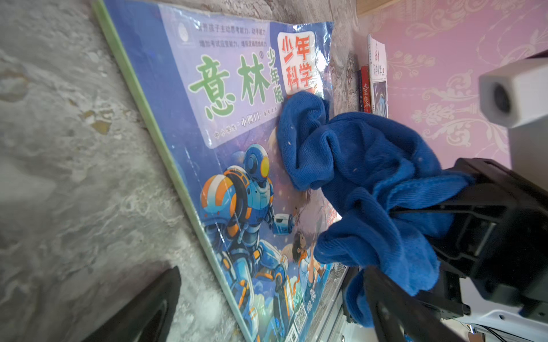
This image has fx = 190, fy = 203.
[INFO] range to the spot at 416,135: 15.4 centimeters.
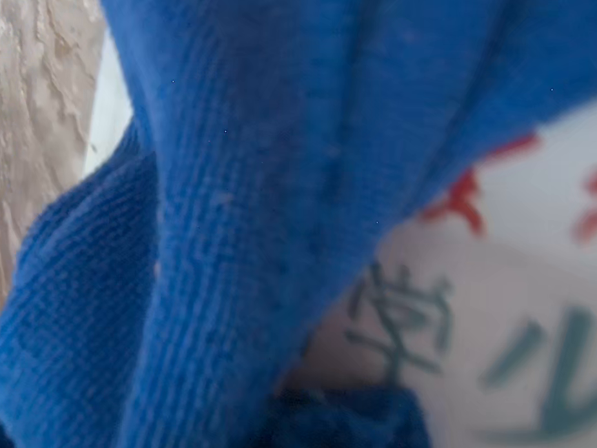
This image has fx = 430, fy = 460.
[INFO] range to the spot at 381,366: 8.4 centimeters.
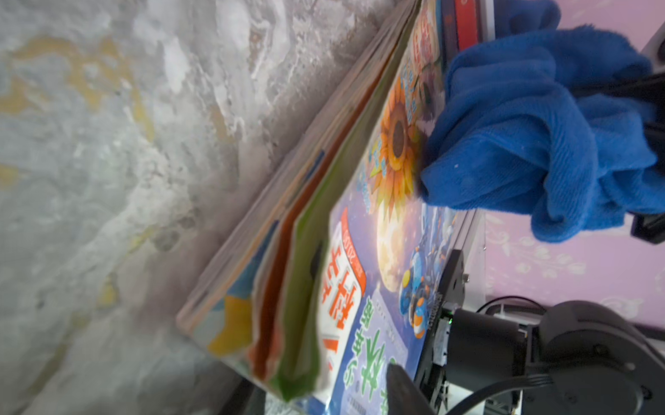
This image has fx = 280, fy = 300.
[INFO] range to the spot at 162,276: 7.0 centimeters.
